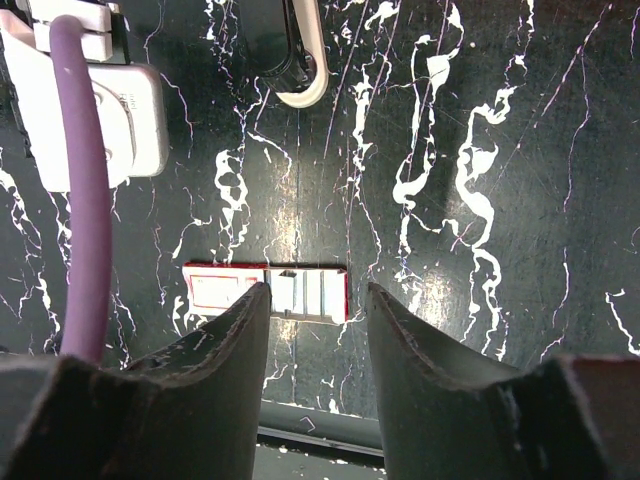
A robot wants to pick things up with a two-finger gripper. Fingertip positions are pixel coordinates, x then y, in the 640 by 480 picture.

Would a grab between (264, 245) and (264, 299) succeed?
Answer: Yes

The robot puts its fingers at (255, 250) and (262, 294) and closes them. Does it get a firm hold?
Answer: Yes

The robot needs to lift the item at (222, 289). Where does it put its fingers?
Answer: [[262, 251], [265, 292]]

